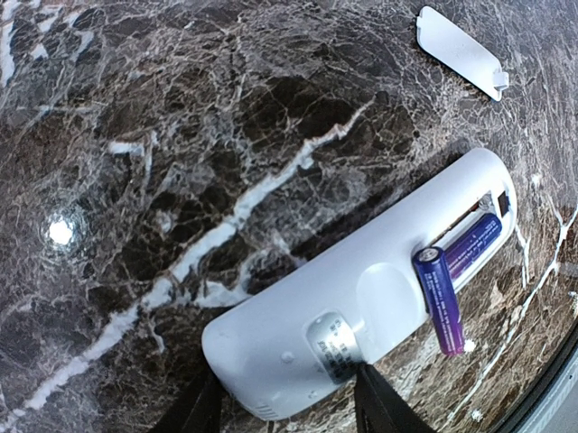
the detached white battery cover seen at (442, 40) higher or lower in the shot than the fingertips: Higher.
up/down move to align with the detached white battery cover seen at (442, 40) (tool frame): 12 centimeters up.
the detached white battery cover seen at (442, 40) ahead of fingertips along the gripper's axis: 8 centimeters.
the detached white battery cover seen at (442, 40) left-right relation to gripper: Right.
